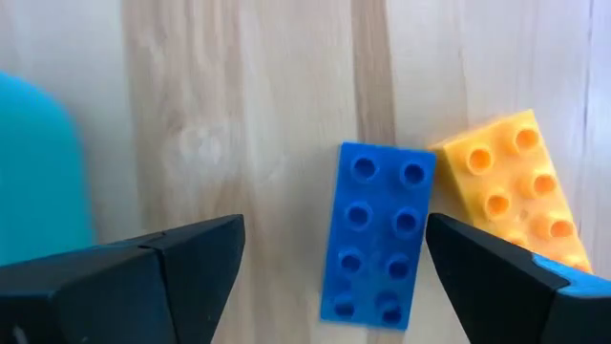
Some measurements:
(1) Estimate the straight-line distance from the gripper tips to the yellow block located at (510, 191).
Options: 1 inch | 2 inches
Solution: 2 inches
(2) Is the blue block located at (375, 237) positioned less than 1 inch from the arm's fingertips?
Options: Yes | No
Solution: Yes
